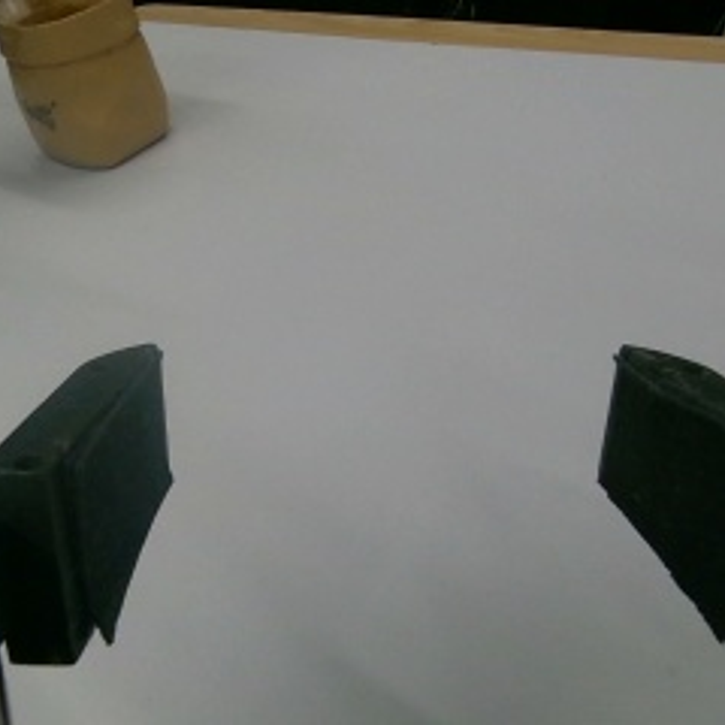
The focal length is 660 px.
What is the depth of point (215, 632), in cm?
16.1
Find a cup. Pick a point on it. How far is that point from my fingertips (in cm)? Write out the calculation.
Where the fingertips would meet: pixel (380, 400), depth ≈ 11.2 cm
Cup: pixel (74, 46), depth ≈ 32.1 cm
Forward = object depth − fingertip depth = 32.1 − 11.2 = 20.9 cm
Right of the fingertips ≈ -13.4 cm
Down from the fingertips ≈ -16.2 cm
Distance = √(forward² + right² + down²) = √(20.9² + (-13.4)² + (-16.2)²) = 29.6 cm
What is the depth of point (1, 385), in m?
0.24
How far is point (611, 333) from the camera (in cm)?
21.4
